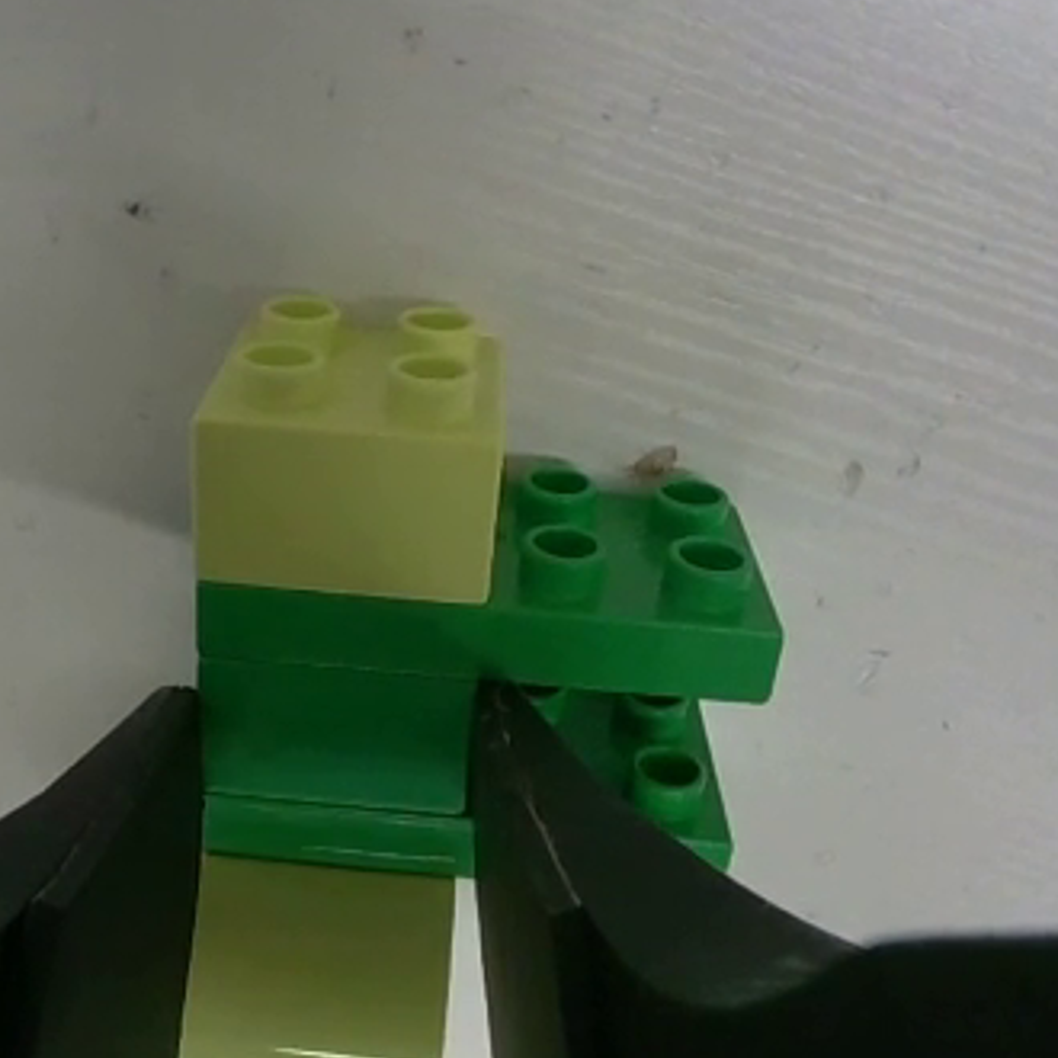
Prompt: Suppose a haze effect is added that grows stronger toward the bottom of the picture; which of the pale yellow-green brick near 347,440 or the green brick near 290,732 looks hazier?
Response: the green brick

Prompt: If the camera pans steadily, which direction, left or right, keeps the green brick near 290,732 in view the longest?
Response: left

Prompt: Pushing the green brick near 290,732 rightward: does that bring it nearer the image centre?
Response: yes

